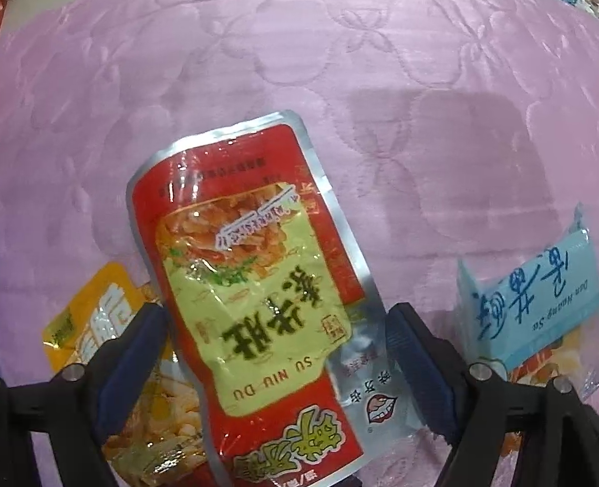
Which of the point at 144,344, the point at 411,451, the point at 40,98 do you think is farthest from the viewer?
the point at 40,98

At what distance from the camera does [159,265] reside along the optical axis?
4.08 inches

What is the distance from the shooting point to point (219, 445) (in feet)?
0.300

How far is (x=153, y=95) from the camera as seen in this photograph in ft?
0.425

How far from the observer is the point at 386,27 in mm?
135

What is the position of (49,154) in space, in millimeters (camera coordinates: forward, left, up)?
(126, 130, 44)

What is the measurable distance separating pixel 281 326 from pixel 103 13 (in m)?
0.214

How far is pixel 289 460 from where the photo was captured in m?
0.091

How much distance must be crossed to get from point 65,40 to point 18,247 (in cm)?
13.7

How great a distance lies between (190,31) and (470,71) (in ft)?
0.484

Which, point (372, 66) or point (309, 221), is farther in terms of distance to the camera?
point (372, 66)

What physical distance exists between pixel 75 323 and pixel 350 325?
0.357ft

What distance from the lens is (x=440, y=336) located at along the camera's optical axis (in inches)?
4.56

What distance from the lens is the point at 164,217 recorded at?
0.345ft

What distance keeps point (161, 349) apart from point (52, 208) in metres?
0.093

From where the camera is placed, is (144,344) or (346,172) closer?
(144,344)

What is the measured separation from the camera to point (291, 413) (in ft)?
0.312

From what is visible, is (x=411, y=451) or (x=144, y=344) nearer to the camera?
(x=144, y=344)

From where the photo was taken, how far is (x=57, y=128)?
0.420 ft

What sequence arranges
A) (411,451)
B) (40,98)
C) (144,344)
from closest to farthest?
1. (144,344)
2. (411,451)
3. (40,98)

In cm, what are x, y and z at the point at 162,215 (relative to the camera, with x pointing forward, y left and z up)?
(10.5, 4.8, 0.9)

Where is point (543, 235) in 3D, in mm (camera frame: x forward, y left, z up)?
(121, -116, 1)

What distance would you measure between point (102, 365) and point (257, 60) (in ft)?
0.452
